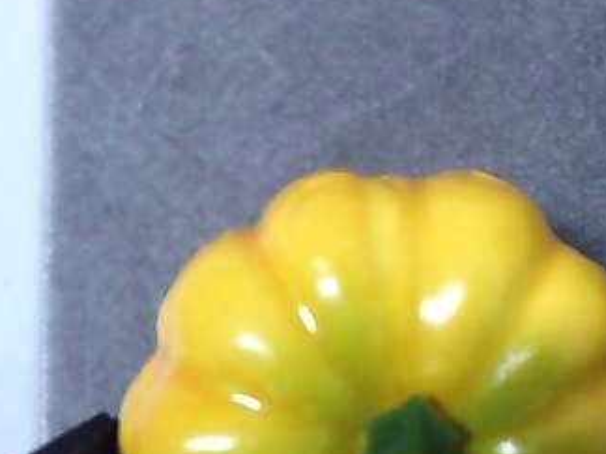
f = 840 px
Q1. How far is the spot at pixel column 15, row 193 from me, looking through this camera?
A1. 17.2 centimetres

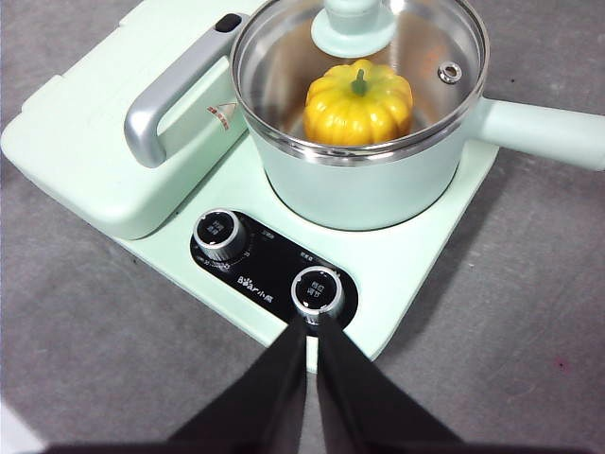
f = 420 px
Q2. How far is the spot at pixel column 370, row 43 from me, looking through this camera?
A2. 24.0 centimetres

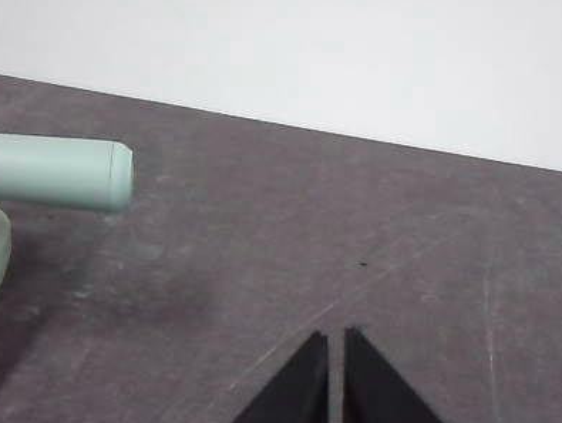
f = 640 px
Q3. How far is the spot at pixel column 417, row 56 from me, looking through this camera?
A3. 69.4 centimetres

